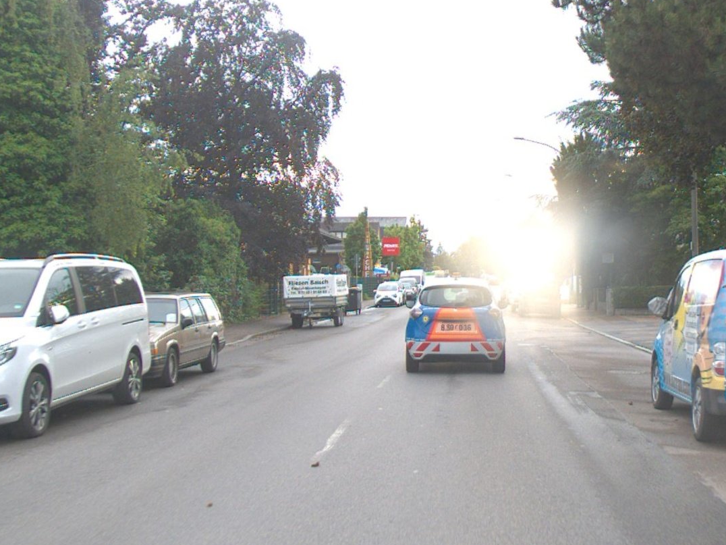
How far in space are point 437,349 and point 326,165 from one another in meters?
30.9

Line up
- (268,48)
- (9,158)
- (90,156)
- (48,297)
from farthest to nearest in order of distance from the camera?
(268,48) → (90,156) → (9,158) → (48,297)

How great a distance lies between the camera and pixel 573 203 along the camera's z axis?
5074 centimetres

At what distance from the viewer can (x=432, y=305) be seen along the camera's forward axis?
1767 centimetres

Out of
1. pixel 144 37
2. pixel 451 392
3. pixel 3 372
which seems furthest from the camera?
pixel 144 37

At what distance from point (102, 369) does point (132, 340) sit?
1.17 metres

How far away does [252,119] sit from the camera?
148 feet

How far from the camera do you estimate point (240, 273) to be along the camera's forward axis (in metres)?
41.1

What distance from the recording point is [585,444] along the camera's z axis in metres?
9.85

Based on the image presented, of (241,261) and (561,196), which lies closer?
(241,261)

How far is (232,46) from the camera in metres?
45.4

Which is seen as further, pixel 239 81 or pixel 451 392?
pixel 239 81

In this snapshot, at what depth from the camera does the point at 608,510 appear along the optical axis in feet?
23.4

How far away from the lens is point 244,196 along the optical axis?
1835 inches

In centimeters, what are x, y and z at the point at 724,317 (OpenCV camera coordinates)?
(338, 40, 993)

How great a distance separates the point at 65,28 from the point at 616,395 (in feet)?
47.7

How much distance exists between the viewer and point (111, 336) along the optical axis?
14.2 m

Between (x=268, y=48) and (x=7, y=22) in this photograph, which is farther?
(x=268, y=48)

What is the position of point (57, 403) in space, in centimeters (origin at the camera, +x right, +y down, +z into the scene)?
(-339, 140, 1263)

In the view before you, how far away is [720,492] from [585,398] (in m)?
6.14

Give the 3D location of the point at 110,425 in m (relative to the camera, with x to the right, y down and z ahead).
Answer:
(-2.77, 1.61, 12.43)

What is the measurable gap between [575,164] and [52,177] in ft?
106

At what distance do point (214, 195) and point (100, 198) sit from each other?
21625 mm
